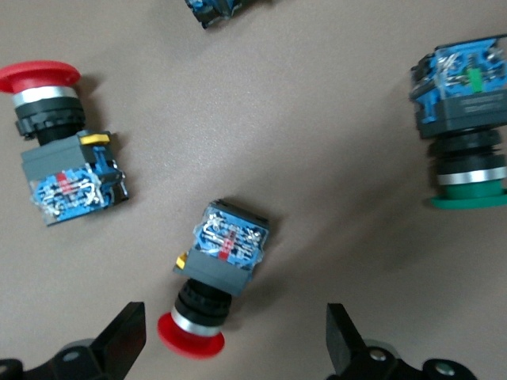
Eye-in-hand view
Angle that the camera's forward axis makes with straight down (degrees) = 6°
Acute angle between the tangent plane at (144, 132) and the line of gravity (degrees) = 90°
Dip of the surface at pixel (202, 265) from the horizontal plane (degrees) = 2°
